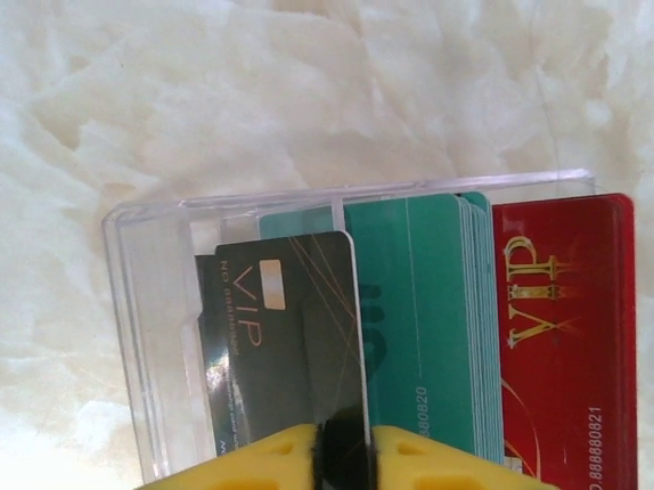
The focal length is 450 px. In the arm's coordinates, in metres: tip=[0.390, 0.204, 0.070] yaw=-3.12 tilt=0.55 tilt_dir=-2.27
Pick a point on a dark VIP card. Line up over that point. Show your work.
Dark VIP card: pixel (281, 331)
Where the gripper would land: (347, 447)
Offset right in the image: about -0.012 m
Offset up in the image: about 0.023 m
Image right, in the arm's axes = (cos(yaw), sin(yaw)) = (cos(-3.12), sin(-3.12)) = (-1.000, -0.022)
Image up, in the arm's axes = (-sin(yaw), cos(yaw)) = (0.022, -1.000)
Move = offset right * image right + offset up * image up = -0.012 * (-1.000, -0.022) + 0.023 * (0.022, -1.000) = (0.013, -0.023) m
Goal = tip + move = (0.390, 0.204) + (0.013, -0.023) = (0.403, 0.181) m
Length of the move = sqrt(0.013^2 + (-0.023)^2) = 0.026 m
Already lined up (within 0.02 m)? 0.026 >= 0.02, so no
